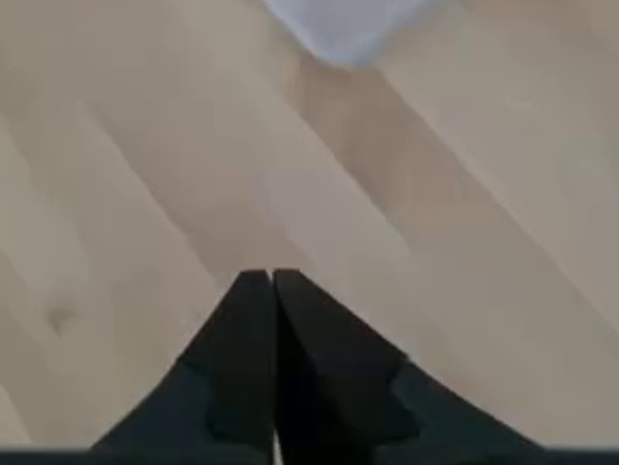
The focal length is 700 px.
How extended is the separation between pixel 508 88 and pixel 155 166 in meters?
0.20

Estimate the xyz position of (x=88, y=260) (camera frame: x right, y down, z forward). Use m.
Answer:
(-0.128, 0.016, 0.393)

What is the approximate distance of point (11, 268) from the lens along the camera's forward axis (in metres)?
0.40

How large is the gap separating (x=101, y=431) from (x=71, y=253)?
0.10 meters

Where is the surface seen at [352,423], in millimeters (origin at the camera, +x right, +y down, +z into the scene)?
(4, 18, 69)

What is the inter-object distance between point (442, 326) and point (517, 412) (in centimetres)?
5.2

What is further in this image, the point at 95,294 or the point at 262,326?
the point at 95,294

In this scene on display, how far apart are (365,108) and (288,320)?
30.4cm

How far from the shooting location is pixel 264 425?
0.06 meters

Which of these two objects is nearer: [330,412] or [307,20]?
[330,412]

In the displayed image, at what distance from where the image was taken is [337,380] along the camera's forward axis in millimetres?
73

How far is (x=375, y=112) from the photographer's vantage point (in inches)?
14.86

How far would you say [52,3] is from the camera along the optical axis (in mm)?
408

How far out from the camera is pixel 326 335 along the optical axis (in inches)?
3.24

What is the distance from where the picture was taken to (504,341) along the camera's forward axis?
1.188 ft

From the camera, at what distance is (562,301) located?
1.182ft

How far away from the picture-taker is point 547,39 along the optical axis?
1.208 feet

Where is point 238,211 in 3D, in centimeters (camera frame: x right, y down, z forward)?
(-4.0, -1.2, 38.4)

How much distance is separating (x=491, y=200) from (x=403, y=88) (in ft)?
0.24

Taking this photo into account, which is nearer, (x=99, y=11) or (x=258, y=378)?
(x=258, y=378)

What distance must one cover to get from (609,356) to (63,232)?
0.965 ft
